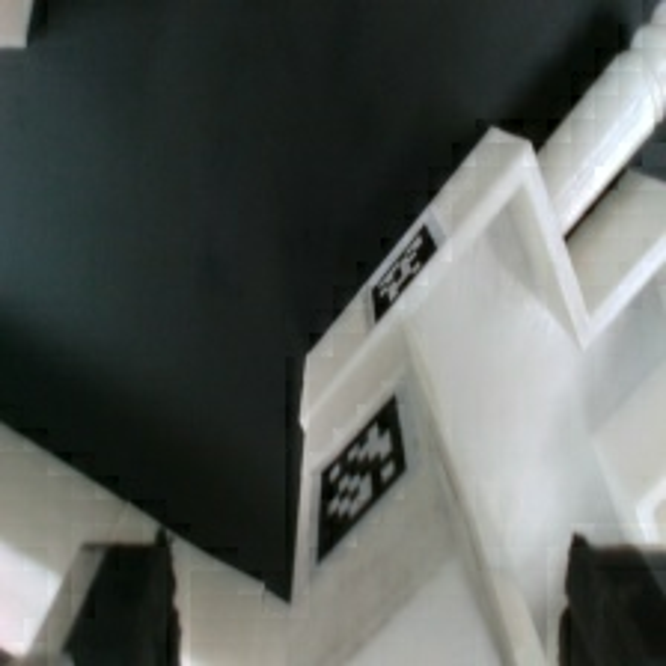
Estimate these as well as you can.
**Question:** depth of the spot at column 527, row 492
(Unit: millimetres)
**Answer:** 163mm

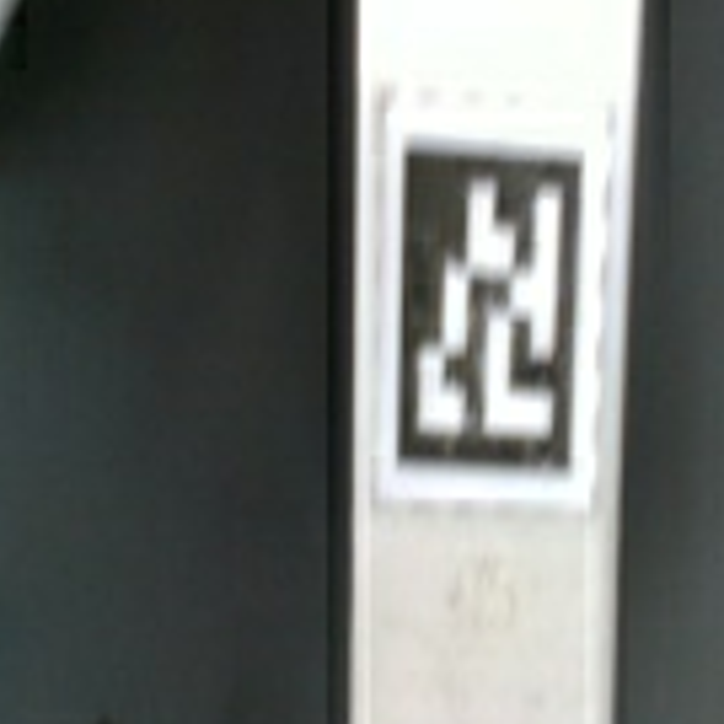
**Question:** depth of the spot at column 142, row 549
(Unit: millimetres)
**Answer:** 126mm

